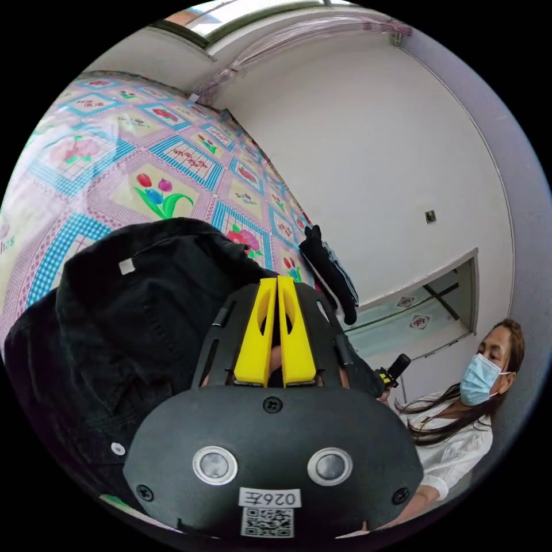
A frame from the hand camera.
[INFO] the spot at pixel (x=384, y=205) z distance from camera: 104.8 cm
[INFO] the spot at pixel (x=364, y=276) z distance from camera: 134.4 cm
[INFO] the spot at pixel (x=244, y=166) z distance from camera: 77.0 cm
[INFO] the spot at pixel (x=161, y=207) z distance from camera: 26.5 cm
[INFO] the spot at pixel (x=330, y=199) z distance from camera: 117.7 cm
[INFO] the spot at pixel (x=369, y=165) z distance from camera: 95.6 cm
